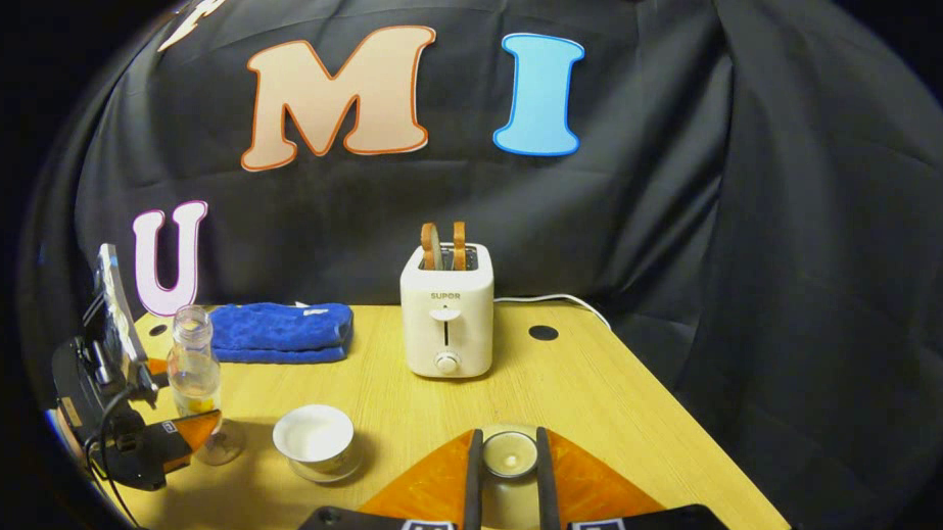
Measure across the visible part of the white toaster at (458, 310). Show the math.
Physical size ~ 12.0 cm
Edge pixels: (402, 310), (492, 310)
Size in the image = 492 - 402 = 90 px
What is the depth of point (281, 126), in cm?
42.4
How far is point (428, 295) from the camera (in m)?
0.40
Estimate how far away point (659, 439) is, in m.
0.34
